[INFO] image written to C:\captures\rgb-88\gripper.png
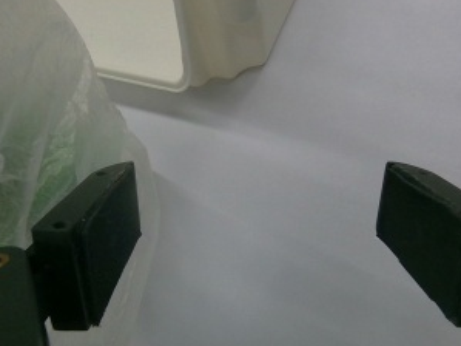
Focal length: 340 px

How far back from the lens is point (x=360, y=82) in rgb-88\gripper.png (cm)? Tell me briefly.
About 19.4 cm from the camera.

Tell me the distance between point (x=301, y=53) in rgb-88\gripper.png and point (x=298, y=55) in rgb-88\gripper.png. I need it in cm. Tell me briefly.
roughly 0.2 cm

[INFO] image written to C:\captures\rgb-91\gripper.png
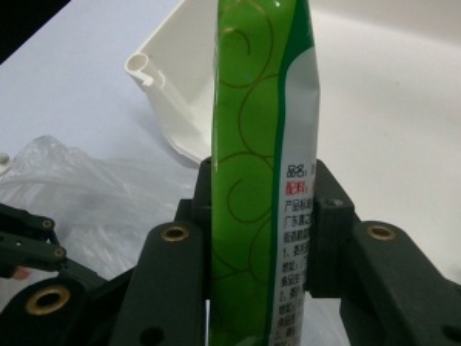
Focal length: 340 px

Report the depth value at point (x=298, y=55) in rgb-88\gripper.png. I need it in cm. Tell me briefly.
The camera is 21.3 cm from point (x=298, y=55) in rgb-88\gripper.png.

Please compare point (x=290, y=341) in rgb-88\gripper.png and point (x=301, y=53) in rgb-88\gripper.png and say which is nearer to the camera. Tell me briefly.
Point (x=290, y=341) in rgb-88\gripper.png, it seems.

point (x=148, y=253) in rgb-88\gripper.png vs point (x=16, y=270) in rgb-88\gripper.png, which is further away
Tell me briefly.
Point (x=148, y=253) in rgb-88\gripper.png sits farther back.

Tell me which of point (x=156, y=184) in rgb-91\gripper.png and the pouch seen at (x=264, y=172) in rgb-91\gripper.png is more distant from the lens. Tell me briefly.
Point (x=156, y=184) in rgb-91\gripper.png is deeper.

